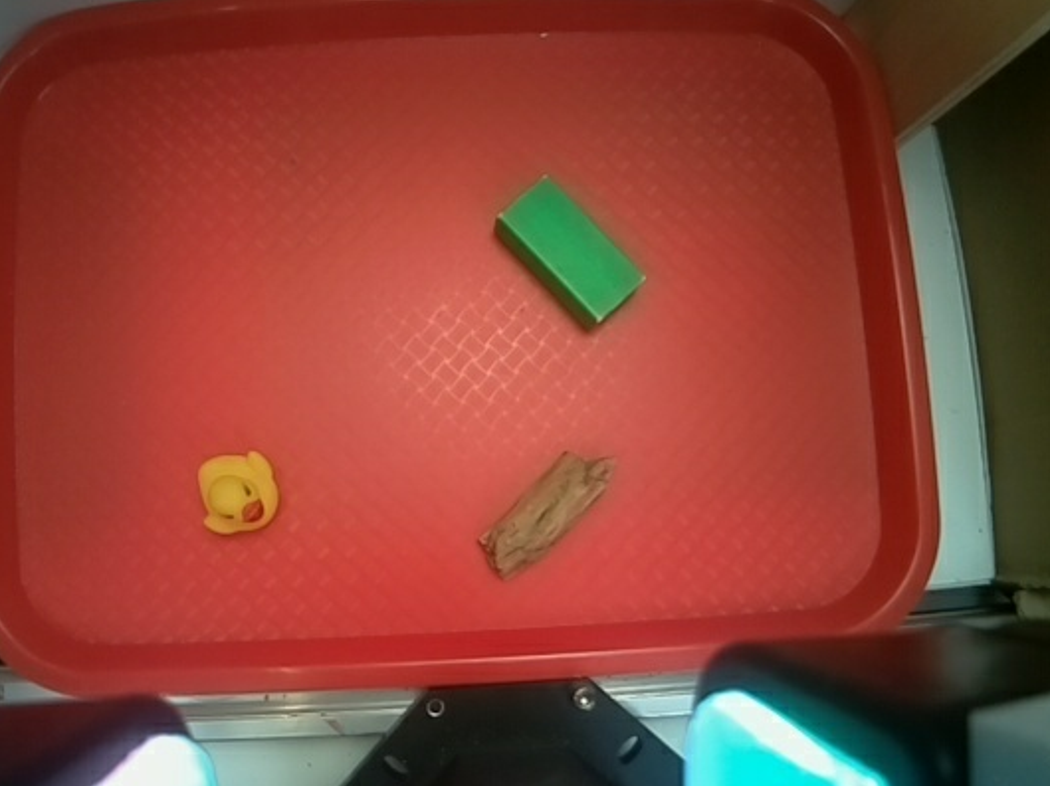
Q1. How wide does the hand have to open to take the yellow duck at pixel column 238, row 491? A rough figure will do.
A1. 3 cm

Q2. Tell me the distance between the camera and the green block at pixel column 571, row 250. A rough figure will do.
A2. 27 cm

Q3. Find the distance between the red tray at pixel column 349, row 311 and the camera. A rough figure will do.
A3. 27 cm

